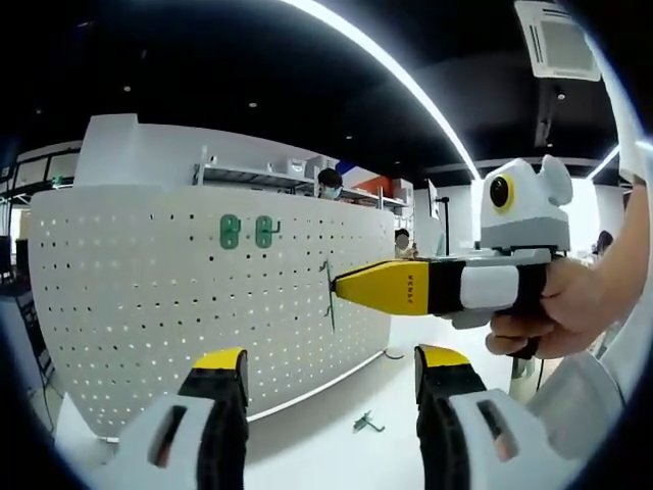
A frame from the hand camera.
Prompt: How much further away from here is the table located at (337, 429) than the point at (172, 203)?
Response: 2.4 inches

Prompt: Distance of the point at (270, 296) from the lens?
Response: 11.8 inches

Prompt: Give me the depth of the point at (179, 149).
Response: 77.8 inches

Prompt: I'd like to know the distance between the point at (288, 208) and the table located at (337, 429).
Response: 14.4 inches

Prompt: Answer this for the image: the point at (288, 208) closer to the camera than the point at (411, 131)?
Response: yes

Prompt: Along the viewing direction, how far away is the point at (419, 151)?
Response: 146.8 inches

